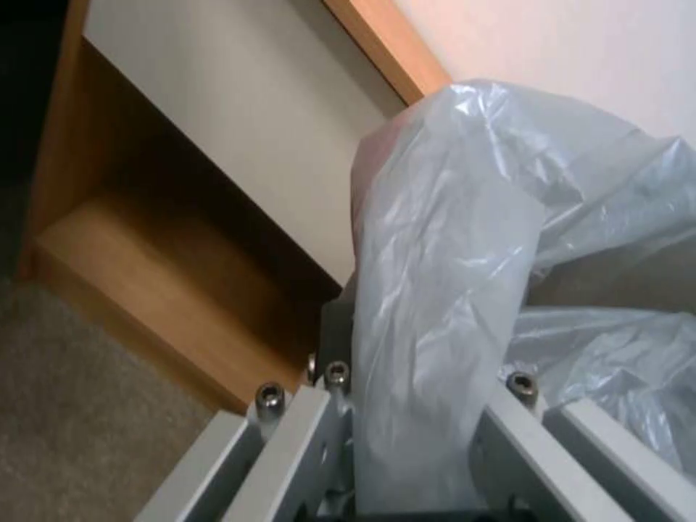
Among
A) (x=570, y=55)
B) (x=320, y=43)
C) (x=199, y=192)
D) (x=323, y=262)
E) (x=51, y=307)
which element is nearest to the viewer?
(x=320, y=43)

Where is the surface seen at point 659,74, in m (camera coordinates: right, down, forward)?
(0.444, -0.206, 0.497)

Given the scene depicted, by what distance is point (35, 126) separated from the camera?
514 mm

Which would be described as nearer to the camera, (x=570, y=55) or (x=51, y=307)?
(x=51, y=307)

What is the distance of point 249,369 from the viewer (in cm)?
52.0

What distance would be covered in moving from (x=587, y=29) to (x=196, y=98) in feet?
1.805

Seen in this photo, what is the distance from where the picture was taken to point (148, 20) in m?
0.289

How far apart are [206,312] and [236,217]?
18.2 cm

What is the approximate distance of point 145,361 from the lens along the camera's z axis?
1.576 feet

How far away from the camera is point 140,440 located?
439mm

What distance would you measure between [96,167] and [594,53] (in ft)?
2.322

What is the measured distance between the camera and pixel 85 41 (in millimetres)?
310

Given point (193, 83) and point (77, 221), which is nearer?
point (193, 83)

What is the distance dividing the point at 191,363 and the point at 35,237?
8.16 inches

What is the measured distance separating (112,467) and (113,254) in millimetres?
198

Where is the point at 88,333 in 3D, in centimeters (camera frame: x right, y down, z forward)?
(-33.6, 6.5, 45.3)

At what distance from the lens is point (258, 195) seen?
13.60 inches

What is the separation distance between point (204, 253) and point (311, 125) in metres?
0.330

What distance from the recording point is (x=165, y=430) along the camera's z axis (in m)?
0.462

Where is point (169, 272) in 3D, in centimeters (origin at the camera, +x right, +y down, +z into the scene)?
(-25.6, 0.7, 50.7)

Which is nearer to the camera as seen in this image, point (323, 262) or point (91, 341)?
point (323, 262)

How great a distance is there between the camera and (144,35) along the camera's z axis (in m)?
0.294

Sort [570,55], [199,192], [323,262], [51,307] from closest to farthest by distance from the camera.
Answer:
[323,262]
[51,307]
[570,55]
[199,192]
